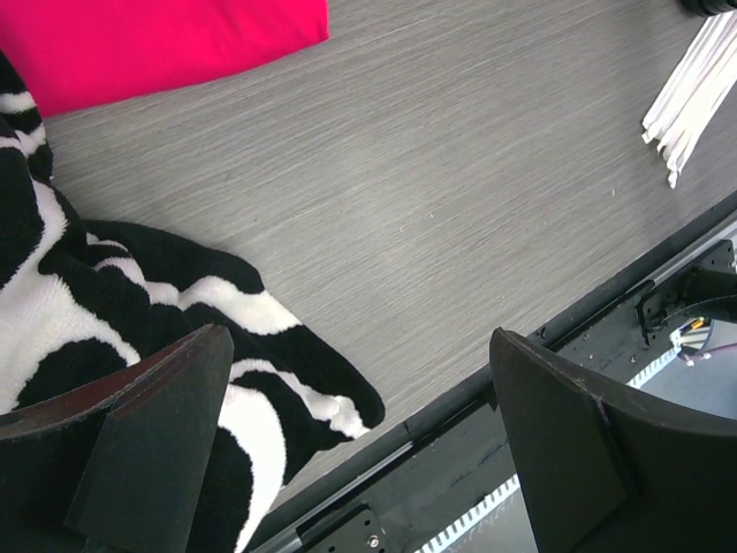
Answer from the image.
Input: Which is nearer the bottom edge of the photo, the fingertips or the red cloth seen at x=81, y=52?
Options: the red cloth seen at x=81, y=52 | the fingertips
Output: the fingertips
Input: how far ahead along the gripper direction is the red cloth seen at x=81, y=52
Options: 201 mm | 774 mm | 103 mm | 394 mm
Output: 201 mm
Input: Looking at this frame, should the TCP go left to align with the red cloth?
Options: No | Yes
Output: Yes
